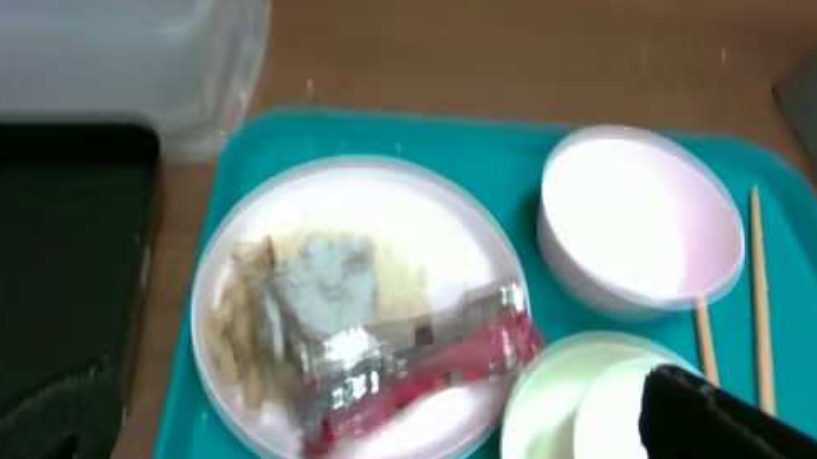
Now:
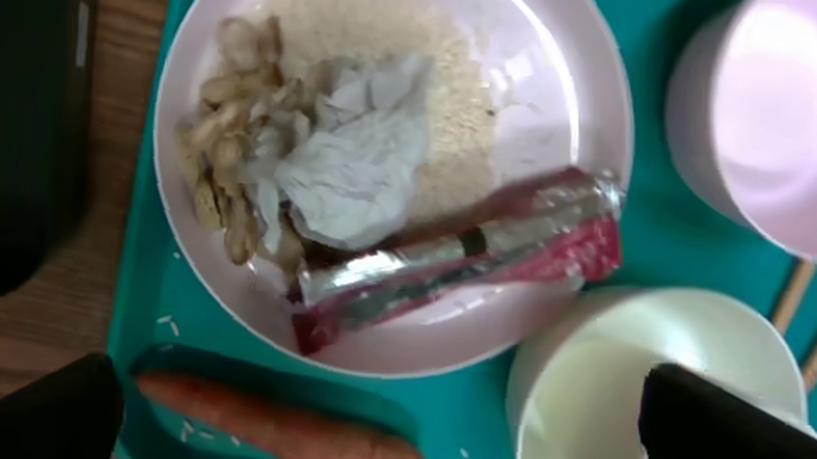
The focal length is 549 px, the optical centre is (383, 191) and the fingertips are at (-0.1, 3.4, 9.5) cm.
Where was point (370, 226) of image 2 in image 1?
[342, 321]
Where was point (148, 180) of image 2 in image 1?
[186, 354]
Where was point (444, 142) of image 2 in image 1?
[394, 293]
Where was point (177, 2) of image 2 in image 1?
[206, 234]
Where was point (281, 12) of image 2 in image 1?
[272, 232]
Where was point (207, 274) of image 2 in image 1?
[231, 411]
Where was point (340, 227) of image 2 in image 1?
[321, 321]
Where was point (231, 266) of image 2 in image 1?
[250, 412]
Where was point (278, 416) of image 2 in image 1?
out of view
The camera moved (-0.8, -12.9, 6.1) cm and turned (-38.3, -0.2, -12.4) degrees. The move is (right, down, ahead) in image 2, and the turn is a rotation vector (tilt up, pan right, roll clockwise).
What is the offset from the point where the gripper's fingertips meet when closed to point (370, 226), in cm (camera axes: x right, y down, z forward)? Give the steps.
In image 1: (342, 321)
Lens distortion: small
Without the rotation = (342, 321) rotated by (38.3, 0.2, 12.4) degrees = (355, -75)
Parallax in y = -75 − 226 = -301 px
Pixels from centre = -75 − 191 = -266 px
Depth = (focal length × move down − pixels from centre × move ahead) ÷ parallax = (549 × (-12.9) − (-266) × 6.1) ÷ (-301) = (-7082.1 − (-1622.6)) ÷ (-301) = -5459.5 ÷ (-301) = 18.1 cm
Right of the camera = (x − centre x) × depth ÷ focal length = (370 − 383) × 18.1 ÷ 549 = -0.4 cm
Down from the camera = (y − centre y) × depth ÷ focal length = (226 − 191) × 18.1 ÷ 549 = 1.2 cm
Offset = (right, down, depth) − fingertips = (-0.4, 1.2, 18.1) − (-0.1, 3.4, 9.5) = (-0.3, -2.2, 8.6) cm
Would the fingertips close on that exact spot? no
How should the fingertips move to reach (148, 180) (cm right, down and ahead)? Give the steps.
In image 1: (186, 354)
Lens distortion: small
Without the rotation = (186, 354) rotated by (38.3, 0.2, 12.4) degrees = (187, -76)
Parallax in y = -76 − 180 = -256 px
Pixels from centre = -76 − 191 = -267 px
Depth = (focal length × move down − pixels from centre × move ahead) ÷ parallax = (549 × (-12.9) − (-267) × 6.1) ÷ (-256) = (-7082.1 − (-1628.7)) ÷ (-256) = -5453.4 ÷ (-256) = 21.3 cm
Right of the camera = (x − centre x) × depth ÷ focal length = (148 − 383) × 21.3 ÷ 549 = -9.1 cm
Down from the camera = (y − centre y) × depth ÷ focal length = (180 − 191) × 21.3 ÷ 549 = -0.4 cm
Offset = (right, down, depth) − fingertips = (-9.1, -0.4, 21.3) − (-0.1, 3.4, 9.5) = (-9.0, -3.8, 11.8) cm
Would the fingertips close on that exact spot? no
